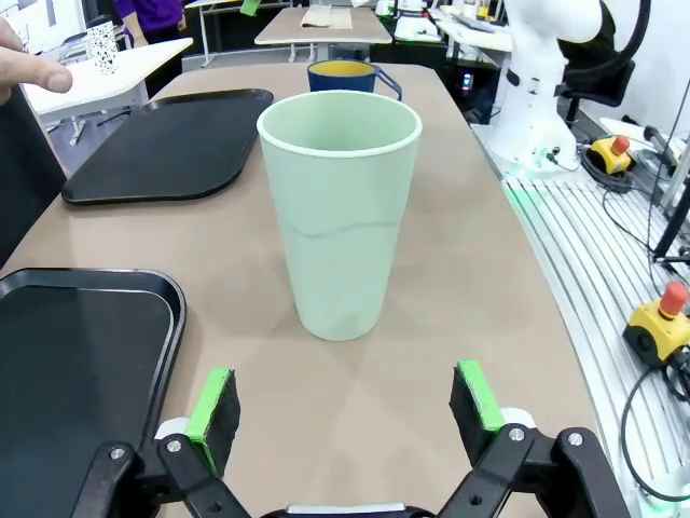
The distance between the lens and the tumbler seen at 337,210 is 0.20 meters.
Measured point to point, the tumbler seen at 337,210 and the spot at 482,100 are 2.51 meters apart.
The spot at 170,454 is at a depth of 0.09 meters.
